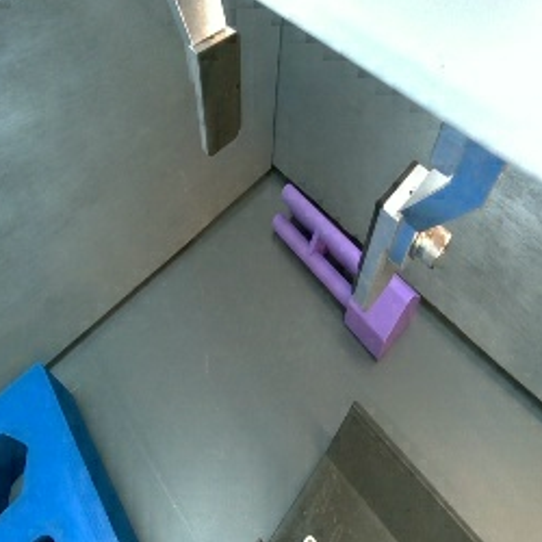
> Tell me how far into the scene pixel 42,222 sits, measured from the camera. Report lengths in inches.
I'd estimate 11.2 inches.
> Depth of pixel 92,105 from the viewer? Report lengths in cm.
Roughly 30.0 centimeters.
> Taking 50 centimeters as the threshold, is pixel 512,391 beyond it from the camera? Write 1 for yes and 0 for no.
0
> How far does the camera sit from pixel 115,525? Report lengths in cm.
The camera is 20.9 centimeters from pixel 115,525.
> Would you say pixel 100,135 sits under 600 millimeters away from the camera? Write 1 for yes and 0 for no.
1
